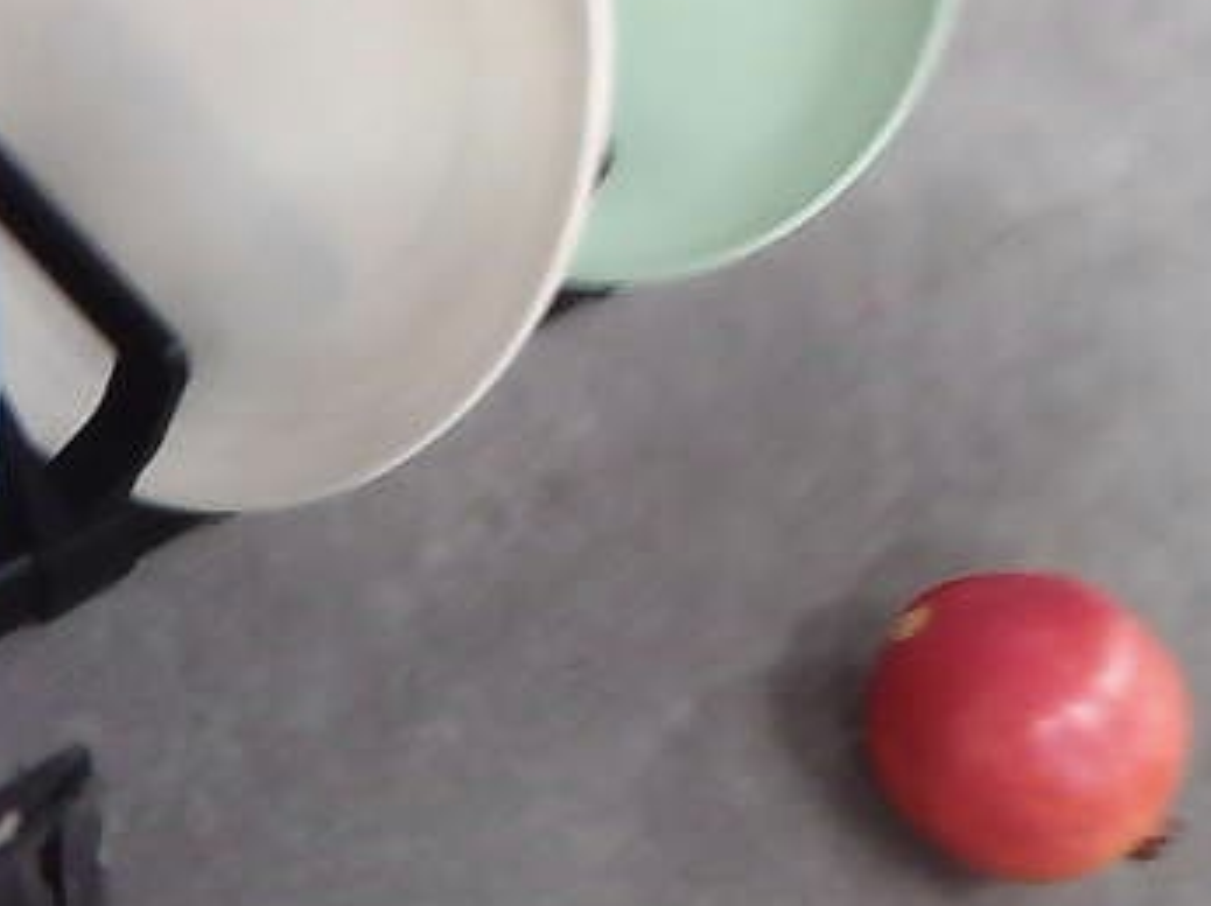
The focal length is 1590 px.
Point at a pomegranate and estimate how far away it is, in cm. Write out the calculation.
Pixel: (1027, 701)
Endpoints: (869, 727), (1188, 727)
Span in pixels = 1188 - 869 = 319 px
Real span ~ 8.2 cm
Distance = focal length * real span / span in pixels = 1590 * 8.2 / 319 = 40.9 cm
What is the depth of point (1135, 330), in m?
0.624
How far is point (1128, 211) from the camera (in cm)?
67.0
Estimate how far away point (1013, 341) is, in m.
0.586
